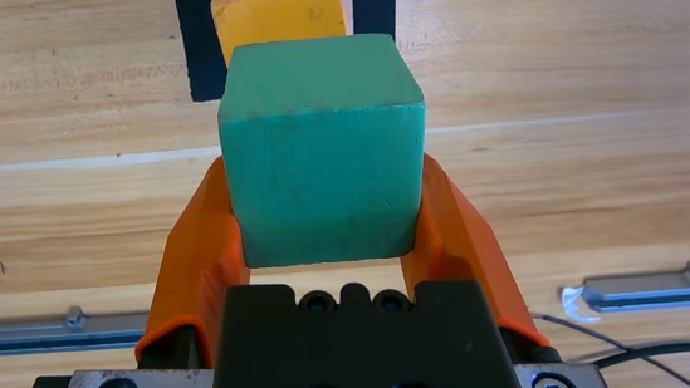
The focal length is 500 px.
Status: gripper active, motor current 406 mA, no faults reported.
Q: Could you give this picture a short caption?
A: Robot gripper holding a block over a wooden surface
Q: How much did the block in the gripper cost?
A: I can't tell from the photo what the block cost.
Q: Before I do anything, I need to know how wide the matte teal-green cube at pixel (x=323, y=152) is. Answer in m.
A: 0.040
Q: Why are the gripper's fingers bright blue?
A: The gripper's fingers are actually orange, not blue.
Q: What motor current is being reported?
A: The reported motor current is 406 mA.
